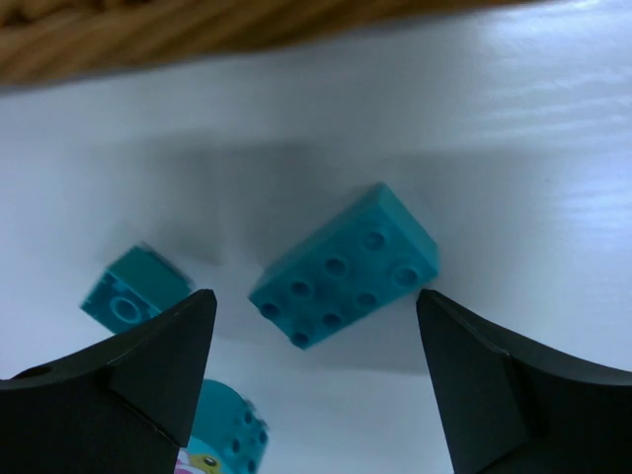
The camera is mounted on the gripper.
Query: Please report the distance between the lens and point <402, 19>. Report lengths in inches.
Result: 4.2 inches.
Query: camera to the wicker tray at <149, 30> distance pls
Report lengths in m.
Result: 0.065 metres.
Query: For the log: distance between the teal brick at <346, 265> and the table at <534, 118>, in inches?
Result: 2.8 inches.
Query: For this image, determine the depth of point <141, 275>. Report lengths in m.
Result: 0.157 metres.
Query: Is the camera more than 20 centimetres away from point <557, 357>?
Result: No.
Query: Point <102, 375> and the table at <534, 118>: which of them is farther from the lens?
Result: The table at <534, 118>.
